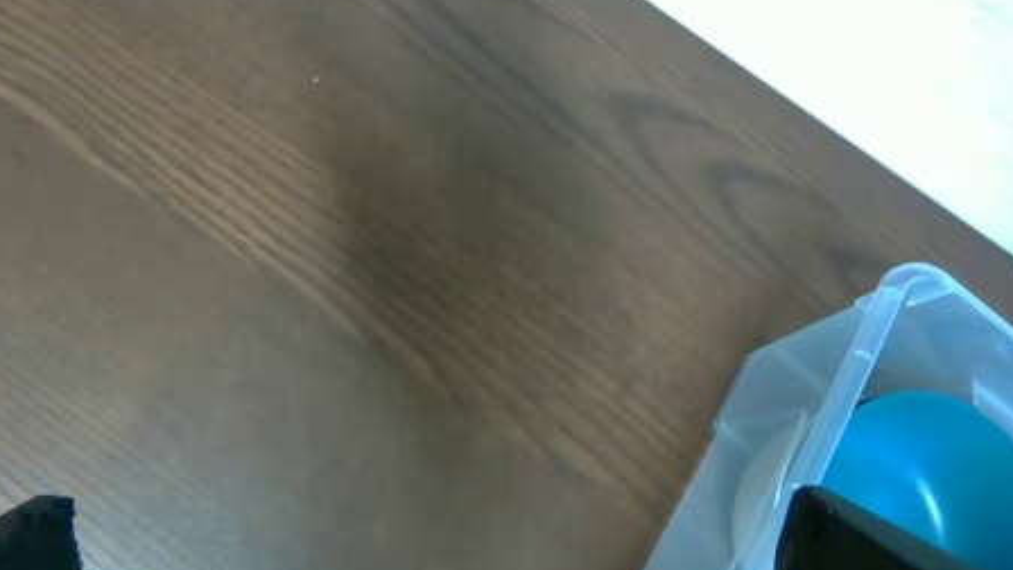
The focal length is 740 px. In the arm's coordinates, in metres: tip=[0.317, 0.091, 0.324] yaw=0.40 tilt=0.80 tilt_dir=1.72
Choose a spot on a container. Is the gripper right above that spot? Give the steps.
Container: pixel (919, 338)
Spot straight below the gripper: (258, 509)
Error right in the image ≈ 0.348 m
Error up in the image ≈ 0.092 m
Image right, in the arm's axes = (cos(yaw), sin(yaw)) = (cos(0.40), sin(0.40)) = (0.921, 0.389)
Image up, in the arm's axes = (-sin(yaw), cos(yaw)) = (-0.389, 0.921)
Move = error right × image right + error up × image up = 0.348 × (0.921, 0.389) + 0.092 × (-0.389, 0.921) = (0.285, 0.220) m
Target = tip + move = (0.317, 0.091) + (0.285, 0.220) = (0.602, 0.311) m
Length of the move = √(0.285² + 0.220²) = 0.360 m
Lined up (within 0.02 m)? 0.360 ≥ 0.02, so no
